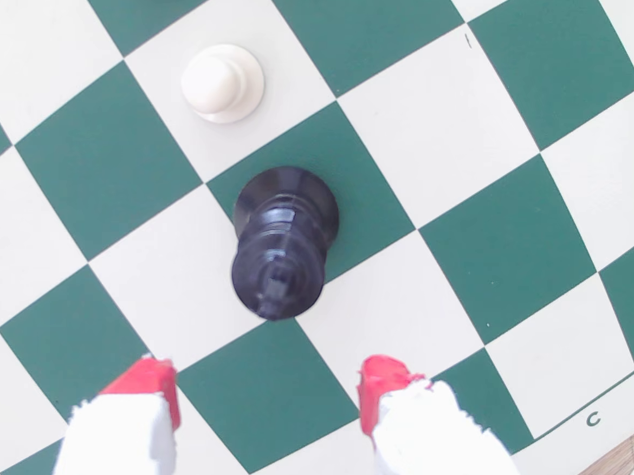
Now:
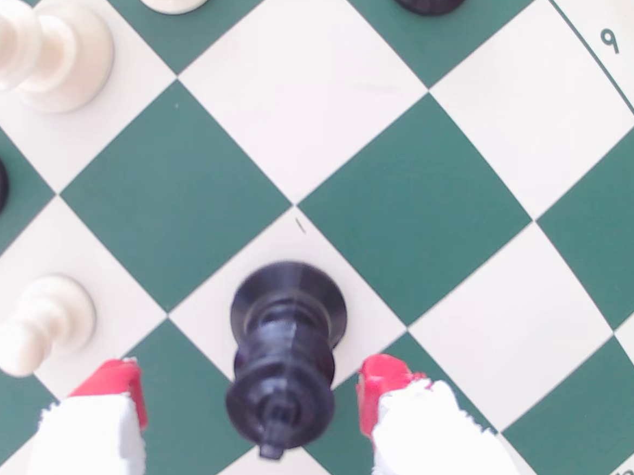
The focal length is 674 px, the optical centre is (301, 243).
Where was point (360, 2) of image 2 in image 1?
out of view
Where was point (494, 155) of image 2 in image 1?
[618, 25]
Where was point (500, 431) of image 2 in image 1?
[596, 272]
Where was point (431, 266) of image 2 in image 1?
[563, 101]
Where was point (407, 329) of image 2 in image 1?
[537, 153]
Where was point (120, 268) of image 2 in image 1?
[292, 48]
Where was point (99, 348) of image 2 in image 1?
[252, 123]
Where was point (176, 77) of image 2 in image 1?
out of view
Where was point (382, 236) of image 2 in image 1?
[528, 66]
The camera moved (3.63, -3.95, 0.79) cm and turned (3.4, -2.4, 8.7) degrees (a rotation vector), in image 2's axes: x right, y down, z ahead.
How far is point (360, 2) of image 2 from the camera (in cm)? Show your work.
Match in image 1: out of view, so can't triangulate
Depth ~ 12.7 cm
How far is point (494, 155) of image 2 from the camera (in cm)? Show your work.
Match in image 1: (618, 25)
Lens distortion: too large to triangulate
Depth ~ 13.3 cm
